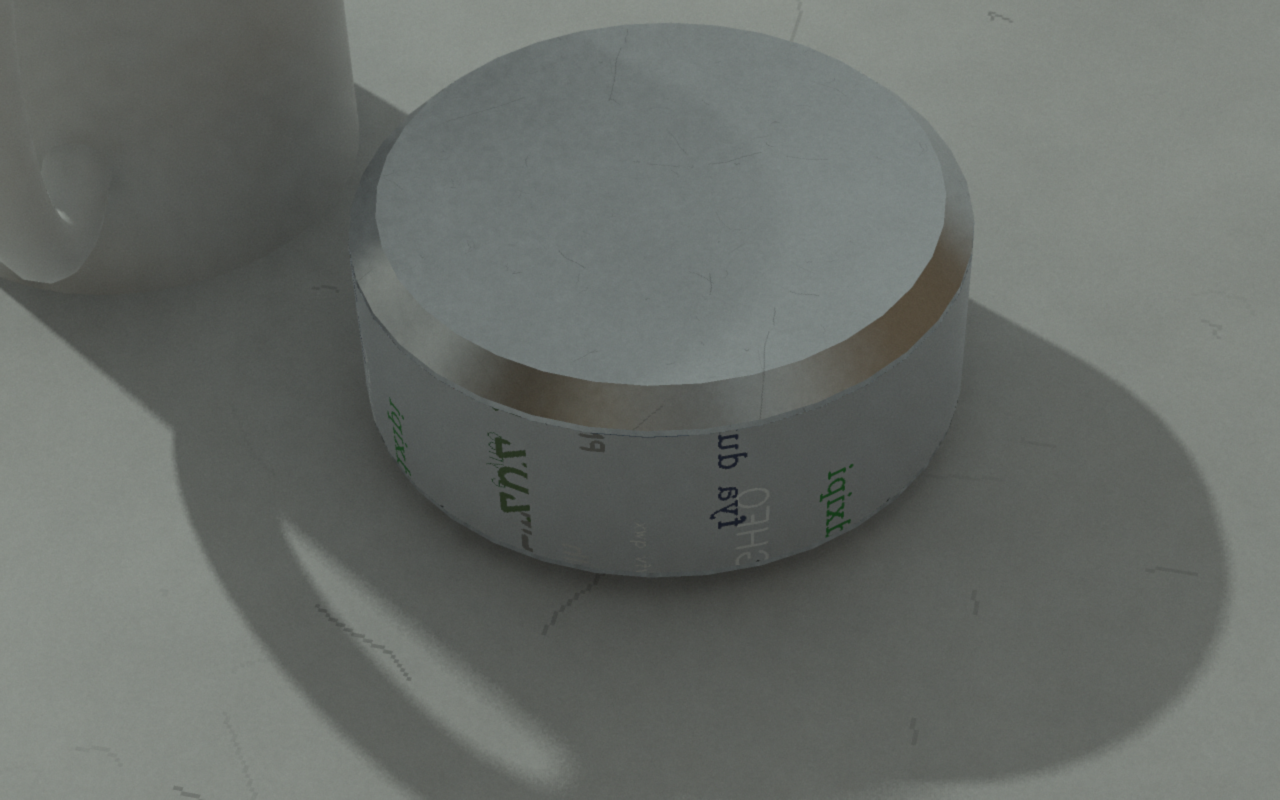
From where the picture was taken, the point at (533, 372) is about 0.32 m away.
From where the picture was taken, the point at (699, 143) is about 0.35 m away.
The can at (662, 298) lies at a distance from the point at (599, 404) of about 0.02 m.
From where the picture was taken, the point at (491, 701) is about 0.33 m away.
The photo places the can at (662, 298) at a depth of 0.33 m.
